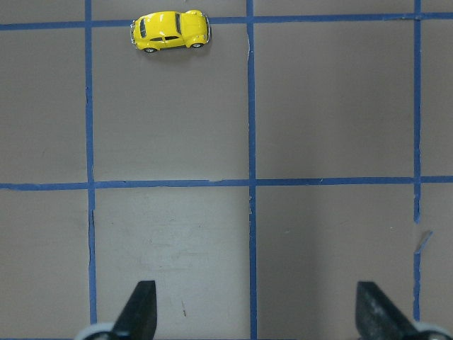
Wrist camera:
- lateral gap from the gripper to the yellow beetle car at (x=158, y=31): Left 11.1 centimeters
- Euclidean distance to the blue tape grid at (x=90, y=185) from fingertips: 39.9 centimeters
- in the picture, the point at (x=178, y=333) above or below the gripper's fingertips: Below
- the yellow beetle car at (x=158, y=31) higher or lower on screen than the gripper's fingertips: Higher
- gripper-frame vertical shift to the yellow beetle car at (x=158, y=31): Up 21.4 centimeters
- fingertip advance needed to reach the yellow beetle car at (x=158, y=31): 31.4 centimeters
